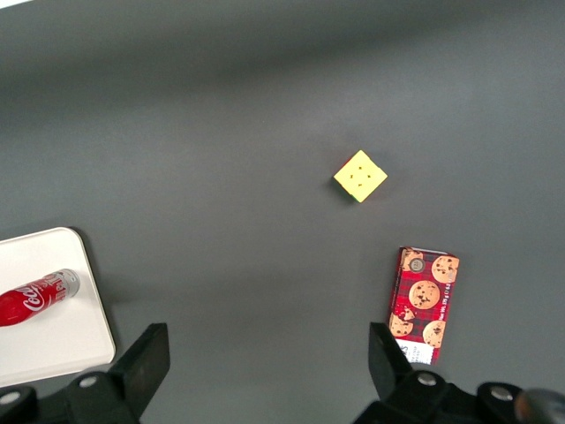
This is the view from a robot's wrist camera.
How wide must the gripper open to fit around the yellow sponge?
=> 5.5 cm
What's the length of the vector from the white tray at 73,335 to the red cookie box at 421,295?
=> 62.3 cm
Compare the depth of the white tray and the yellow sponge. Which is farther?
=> the white tray
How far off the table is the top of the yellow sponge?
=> 5.8 cm
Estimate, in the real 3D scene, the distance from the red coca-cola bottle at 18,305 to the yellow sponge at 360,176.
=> 53.2 cm
